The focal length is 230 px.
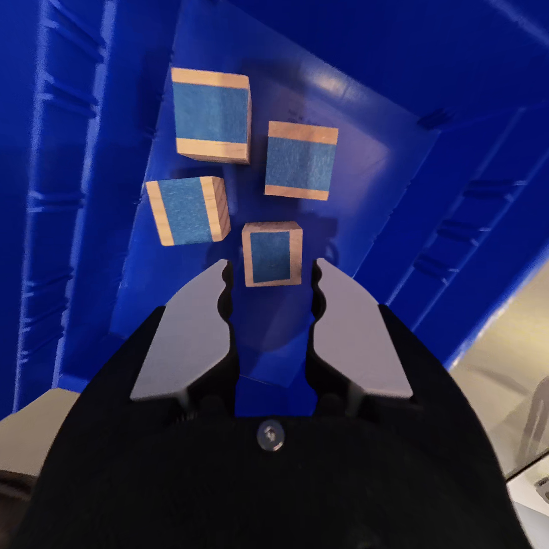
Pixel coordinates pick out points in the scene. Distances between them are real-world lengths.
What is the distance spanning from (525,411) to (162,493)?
1.589 feet

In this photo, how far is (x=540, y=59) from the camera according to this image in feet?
0.307

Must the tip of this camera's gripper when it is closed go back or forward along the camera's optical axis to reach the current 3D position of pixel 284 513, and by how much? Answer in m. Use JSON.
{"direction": "back", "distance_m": 0.105}

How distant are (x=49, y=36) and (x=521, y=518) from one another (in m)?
0.810

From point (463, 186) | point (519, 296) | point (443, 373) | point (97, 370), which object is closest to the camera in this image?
point (443, 373)

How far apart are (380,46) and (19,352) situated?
25.6 cm

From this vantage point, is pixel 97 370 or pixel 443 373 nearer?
pixel 443 373

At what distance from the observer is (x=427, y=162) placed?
0.543 ft

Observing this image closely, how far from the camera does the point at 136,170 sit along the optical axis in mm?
156

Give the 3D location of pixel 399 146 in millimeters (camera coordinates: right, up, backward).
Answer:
(90, 92, -165)

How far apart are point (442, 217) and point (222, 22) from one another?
17.6 centimetres

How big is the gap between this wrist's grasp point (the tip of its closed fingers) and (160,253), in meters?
0.102

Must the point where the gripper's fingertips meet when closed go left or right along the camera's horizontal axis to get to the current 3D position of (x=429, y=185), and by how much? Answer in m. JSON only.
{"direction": "right", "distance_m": 0.106}

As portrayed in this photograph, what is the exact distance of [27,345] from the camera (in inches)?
5.20

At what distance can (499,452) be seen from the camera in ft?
1.143

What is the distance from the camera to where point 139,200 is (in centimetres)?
17.2

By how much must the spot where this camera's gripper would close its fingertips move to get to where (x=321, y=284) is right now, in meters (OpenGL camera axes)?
(0.023, -0.011, 0.039)

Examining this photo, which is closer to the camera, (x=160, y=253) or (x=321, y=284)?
(x=321, y=284)

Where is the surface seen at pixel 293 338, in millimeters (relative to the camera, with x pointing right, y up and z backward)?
(18, -62, -223)

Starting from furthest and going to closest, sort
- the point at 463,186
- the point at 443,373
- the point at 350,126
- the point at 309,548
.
the point at 350,126 → the point at 463,186 → the point at 443,373 → the point at 309,548

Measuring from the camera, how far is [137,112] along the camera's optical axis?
13.6cm

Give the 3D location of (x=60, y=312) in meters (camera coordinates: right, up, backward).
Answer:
(-0.135, -0.024, -0.145)

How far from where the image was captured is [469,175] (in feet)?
0.430

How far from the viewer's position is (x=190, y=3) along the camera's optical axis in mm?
134

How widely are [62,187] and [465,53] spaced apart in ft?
0.652

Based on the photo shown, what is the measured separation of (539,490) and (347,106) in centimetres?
63.3
